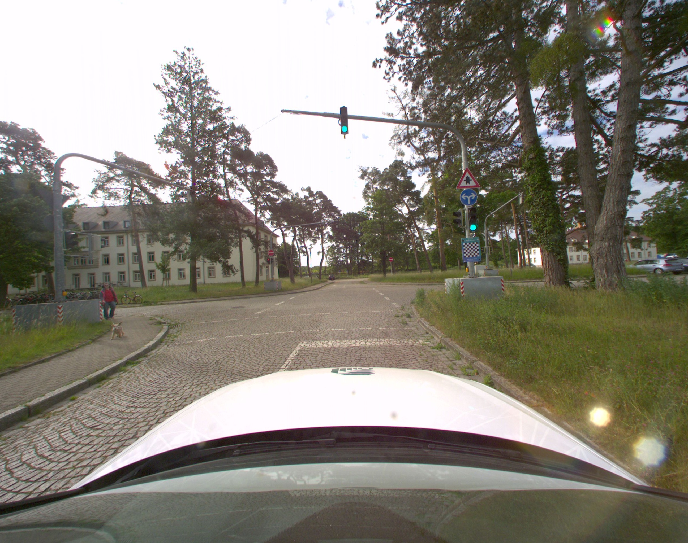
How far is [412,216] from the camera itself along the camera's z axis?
39.4 meters

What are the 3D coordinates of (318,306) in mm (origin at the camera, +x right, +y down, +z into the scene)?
(-1422, 1715, 12117)

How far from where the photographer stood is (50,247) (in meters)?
24.6

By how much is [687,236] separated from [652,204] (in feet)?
73.4

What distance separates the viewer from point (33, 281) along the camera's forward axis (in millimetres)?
22320

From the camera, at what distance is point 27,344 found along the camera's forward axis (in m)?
5.90

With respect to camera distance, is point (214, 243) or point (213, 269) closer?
point (214, 243)

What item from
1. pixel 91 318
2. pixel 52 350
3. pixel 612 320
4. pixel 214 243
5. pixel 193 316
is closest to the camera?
pixel 612 320

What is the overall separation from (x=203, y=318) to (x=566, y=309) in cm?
1251

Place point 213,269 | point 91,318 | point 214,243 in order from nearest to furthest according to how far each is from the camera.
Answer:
point 91,318
point 214,243
point 213,269

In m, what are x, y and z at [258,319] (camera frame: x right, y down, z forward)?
(-3.37, 1.82, 9.60)

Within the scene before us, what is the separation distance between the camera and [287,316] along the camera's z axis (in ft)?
31.8

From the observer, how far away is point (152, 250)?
164 feet

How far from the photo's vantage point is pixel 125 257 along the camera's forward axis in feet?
164

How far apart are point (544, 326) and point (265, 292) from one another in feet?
75.3

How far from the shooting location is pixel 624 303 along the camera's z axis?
591 cm

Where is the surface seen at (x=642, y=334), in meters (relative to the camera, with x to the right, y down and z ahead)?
(4.68, 1.01, 4.10)

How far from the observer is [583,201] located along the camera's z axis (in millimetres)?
9050

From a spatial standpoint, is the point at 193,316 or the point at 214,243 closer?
the point at 193,316

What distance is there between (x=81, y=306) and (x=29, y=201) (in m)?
22.3

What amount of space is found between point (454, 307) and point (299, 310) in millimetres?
7089

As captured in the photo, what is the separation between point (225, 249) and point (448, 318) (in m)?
20.7

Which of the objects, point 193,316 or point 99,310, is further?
point 193,316
